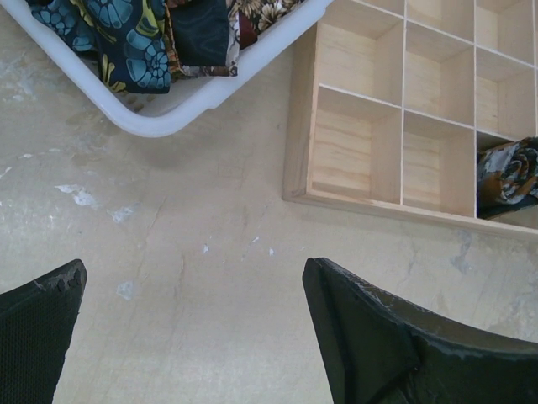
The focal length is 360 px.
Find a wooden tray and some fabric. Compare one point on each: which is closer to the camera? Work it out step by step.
Wooden tray: at (414, 79), depth ≈ 46.4 cm
Fabric: at (518, 166), depth ≈ 40.9 cm
Comparison: 40.9 < 46.4
Answer: fabric
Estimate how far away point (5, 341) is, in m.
0.092
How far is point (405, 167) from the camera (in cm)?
44.5
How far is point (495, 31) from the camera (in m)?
0.517
